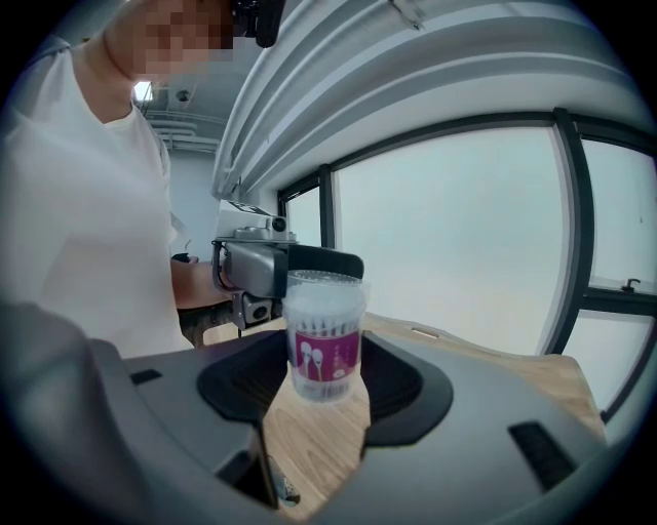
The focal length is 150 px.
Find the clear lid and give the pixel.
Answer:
[326, 279]

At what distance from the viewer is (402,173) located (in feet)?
2.893

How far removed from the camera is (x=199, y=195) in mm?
2009

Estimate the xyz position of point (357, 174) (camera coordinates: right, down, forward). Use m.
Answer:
(0.241, -0.666, 1.139)

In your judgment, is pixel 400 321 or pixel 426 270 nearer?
pixel 400 321

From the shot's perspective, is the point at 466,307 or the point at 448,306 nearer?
the point at 466,307

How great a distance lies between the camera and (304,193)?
1625 mm

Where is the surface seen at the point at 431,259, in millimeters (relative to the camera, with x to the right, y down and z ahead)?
(629, 11, 836)

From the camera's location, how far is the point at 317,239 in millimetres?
1574

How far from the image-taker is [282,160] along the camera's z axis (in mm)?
1306

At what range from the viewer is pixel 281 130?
1.012m

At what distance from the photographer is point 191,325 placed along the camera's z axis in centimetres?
175.7

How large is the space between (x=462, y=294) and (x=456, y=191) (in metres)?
0.587

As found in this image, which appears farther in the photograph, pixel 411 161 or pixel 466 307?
pixel 411 161

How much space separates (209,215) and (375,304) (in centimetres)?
274.7

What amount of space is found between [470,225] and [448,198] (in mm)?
194

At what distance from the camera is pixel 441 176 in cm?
71.5

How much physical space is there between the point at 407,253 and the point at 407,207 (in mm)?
299
